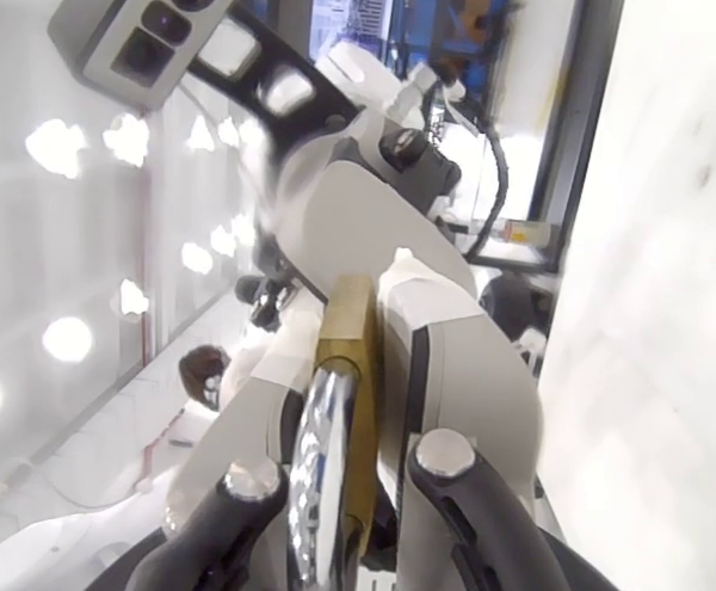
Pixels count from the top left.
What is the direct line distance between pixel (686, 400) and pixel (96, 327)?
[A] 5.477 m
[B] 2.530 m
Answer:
[A] 5.477 m
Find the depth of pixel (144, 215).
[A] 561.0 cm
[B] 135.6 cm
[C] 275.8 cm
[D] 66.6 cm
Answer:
[A] 561.0 cm
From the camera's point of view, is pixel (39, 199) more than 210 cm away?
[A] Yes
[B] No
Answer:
[A] Yes
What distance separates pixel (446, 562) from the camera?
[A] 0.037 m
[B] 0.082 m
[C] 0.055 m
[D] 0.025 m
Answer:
[B] 0.082 m
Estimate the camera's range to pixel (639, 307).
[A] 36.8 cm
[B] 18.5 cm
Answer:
[A] 36.8 cm
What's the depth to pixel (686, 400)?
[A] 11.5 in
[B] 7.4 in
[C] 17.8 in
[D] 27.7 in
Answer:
[A] 11.5 in
